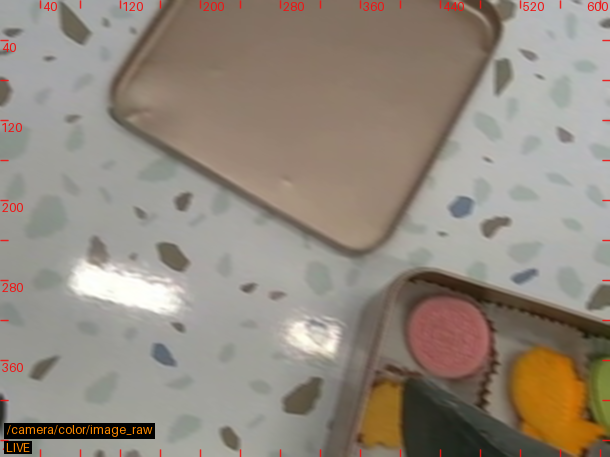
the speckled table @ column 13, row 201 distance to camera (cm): 38.2
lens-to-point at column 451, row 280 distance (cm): 35.9
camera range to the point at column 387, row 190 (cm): 41.3
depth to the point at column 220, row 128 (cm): 40.9
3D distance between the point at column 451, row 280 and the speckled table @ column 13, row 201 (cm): 24.5
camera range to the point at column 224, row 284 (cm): 38.6
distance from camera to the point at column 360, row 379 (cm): 33.7
